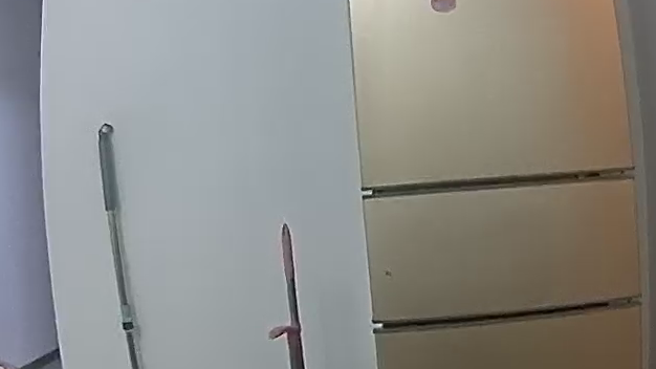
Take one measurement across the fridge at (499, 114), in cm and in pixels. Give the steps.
Physical span ≈ 52.0 cm
Endpoints: (358, 127), (626, 103)
Span in pixels = √((626 - 358)² + (127 - 103)²) = 269 px
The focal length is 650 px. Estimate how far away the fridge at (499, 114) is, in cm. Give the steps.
Distance = focal length × physical span / span in pixels = 650 × 52.0 / 269 = 125.7 cm
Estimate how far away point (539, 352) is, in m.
1.191
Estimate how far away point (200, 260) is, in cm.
170.8
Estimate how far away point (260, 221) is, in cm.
170.5
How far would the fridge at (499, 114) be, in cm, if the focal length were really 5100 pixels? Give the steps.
Distance = focal length × physical span / span in pixels = 5100 × 52.0 / 269 = 985.9 cm
